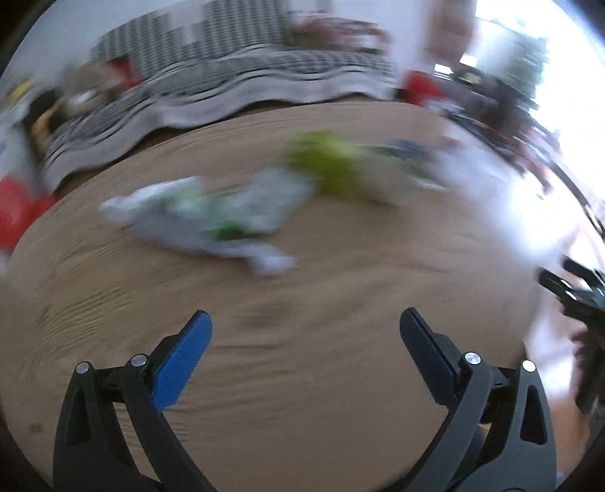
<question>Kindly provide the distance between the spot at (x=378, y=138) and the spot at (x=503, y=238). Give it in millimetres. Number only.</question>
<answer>250</answer>
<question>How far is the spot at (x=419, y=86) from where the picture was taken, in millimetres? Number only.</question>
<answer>1611</answer>
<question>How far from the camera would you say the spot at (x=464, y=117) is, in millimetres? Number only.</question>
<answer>1000</answer>
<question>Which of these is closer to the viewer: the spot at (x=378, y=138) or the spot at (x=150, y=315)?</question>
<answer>spot at (x=150, y=315)</answer>
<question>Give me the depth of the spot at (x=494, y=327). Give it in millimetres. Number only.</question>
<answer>160</answer>
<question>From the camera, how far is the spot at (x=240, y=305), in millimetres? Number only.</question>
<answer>180</answer>
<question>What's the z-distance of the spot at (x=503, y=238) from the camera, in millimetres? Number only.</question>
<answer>225</answer>
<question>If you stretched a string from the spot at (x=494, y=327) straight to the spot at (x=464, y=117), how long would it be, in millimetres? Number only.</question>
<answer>1438</answer>
